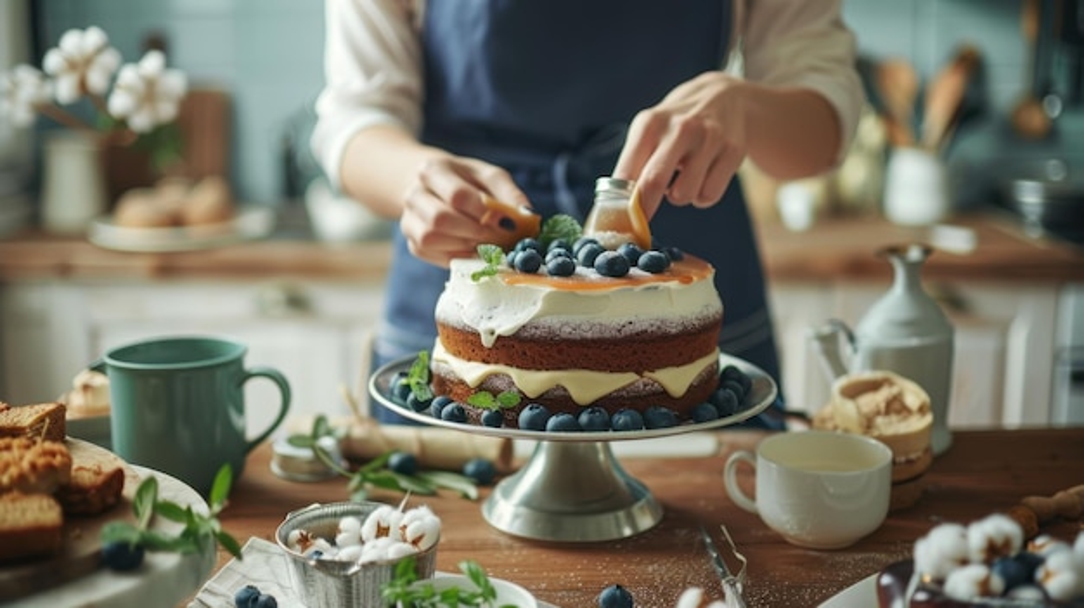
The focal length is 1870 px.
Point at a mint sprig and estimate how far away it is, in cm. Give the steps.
Pixel: (175, 513)
Opposite edges: (103, 529), (220, 511)
Size in pixels = √((220 − 103)² + (529 − 511)²) = 118 px
Actual size ≈ 6.9 cm
Distance = focal length × actual size / size in pixels = 1870 × 6.9 / 118 = 109.3 cm
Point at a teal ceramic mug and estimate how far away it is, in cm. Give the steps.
Pixel: (184, 406)
Opposite edges: (92, 366), (277, 426)
Size in pixels = √((277 − 92)² + (426 − 366)²) = 194 px
Actual size ≈ 14.2 cm
Distance = focal length × actual size / size in pixels = 1870 × 14.2 / 194 = 136.9 cm
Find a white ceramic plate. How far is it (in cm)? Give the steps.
Pixel: (184, 234)
Opposite edges: (90, 241), (274, 226)
Size in pixels = √((274 − 90)² + (241 − 226)²) = 185 px
Actual size ≈ 23.8 cm
Distance = focal length × actual size / size in pixels = 1870 × 23.8 / 185 = 240.6 cm
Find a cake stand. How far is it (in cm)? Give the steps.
Pixel: (574, 470)
Opposite edges: (376, 401), (774, 397)
Size in pixels = √((774 − 376)² + (401 − 397)²) = 398 px
Actual size ≈ 28.7 cm
Distance = focal length × actual size / size in pixels = 1870 × 28.7 / 398 = 134.8 cm
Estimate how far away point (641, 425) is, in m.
1.28
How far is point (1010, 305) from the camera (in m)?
2.32
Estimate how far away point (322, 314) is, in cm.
236.7
